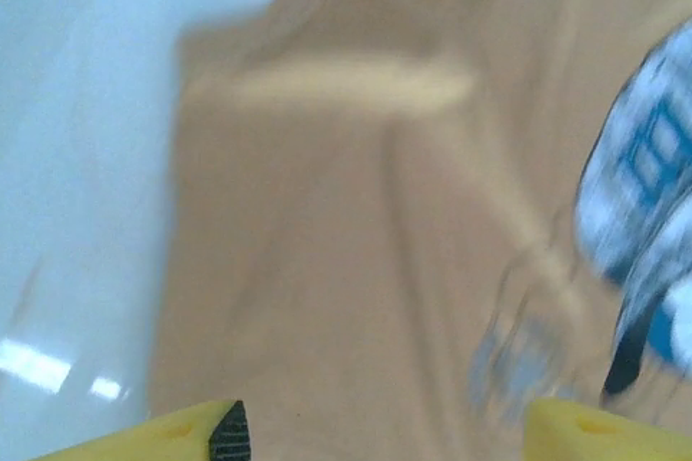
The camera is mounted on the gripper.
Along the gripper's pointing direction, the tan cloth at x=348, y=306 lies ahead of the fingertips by 9.7 cm.
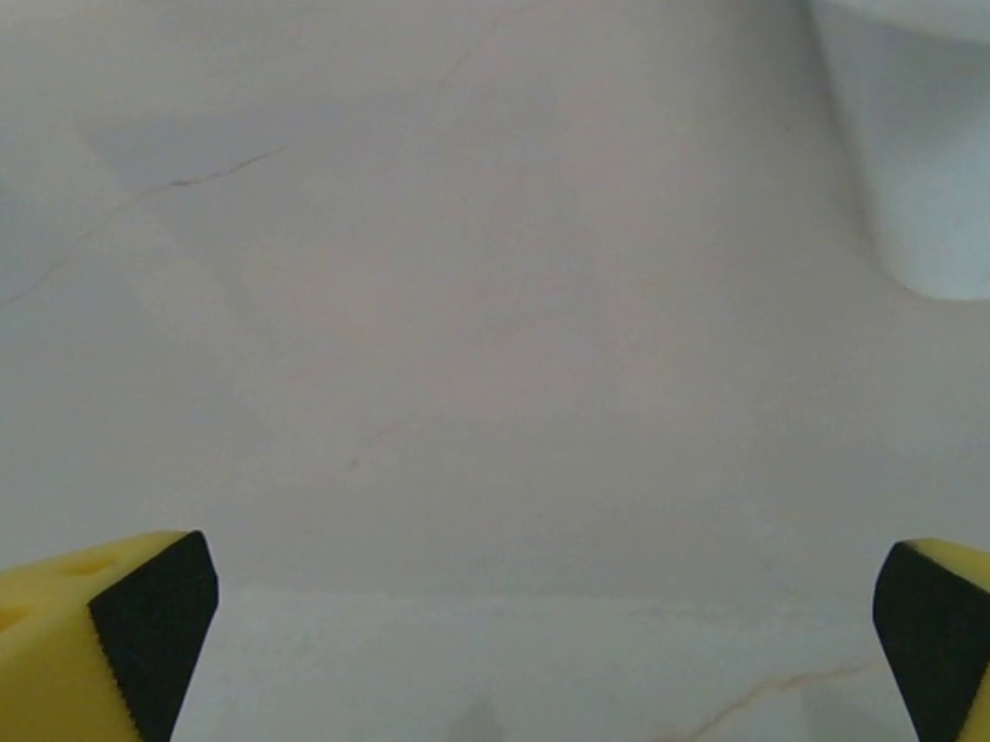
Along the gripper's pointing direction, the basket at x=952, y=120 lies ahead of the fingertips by 5.1 cm.
